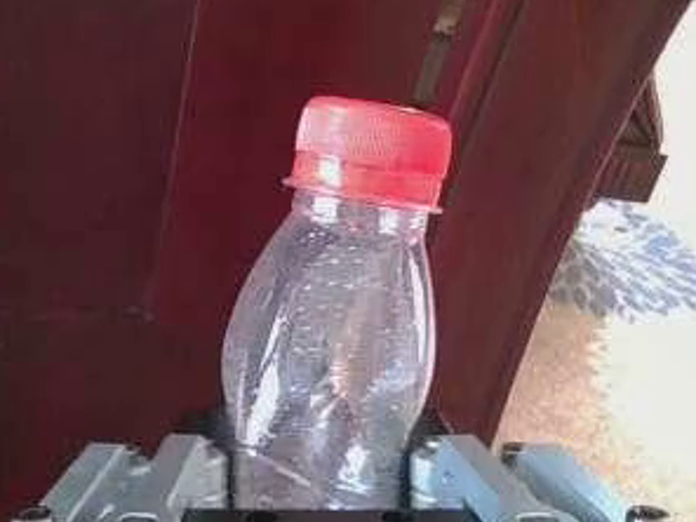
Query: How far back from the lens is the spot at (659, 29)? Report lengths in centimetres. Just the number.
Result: 34.8
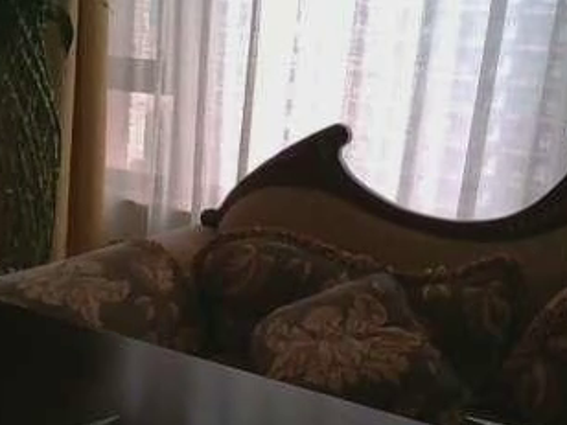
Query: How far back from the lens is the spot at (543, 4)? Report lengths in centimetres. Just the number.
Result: 207.0
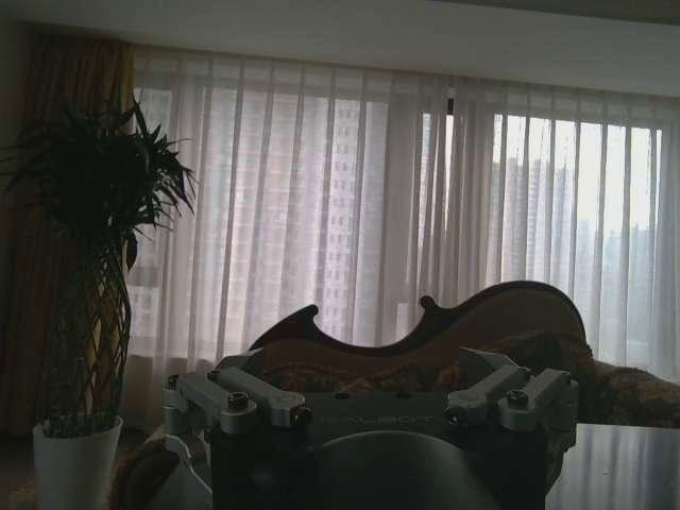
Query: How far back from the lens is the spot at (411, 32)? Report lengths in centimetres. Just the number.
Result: 203.0
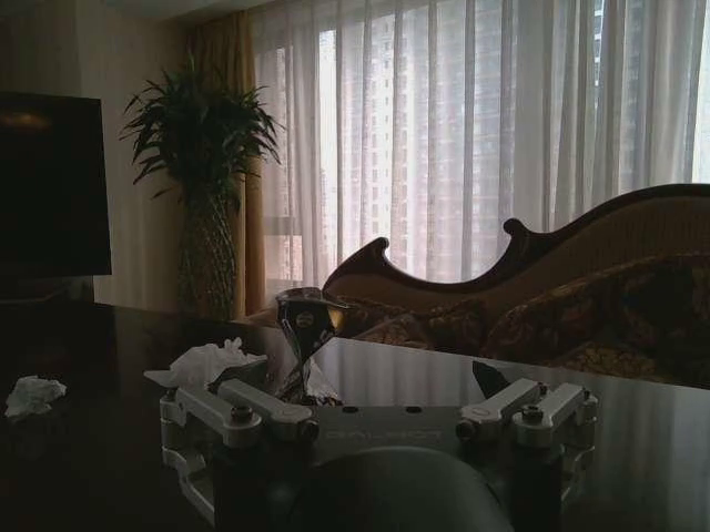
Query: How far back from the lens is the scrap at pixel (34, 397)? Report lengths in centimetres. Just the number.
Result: 34.1
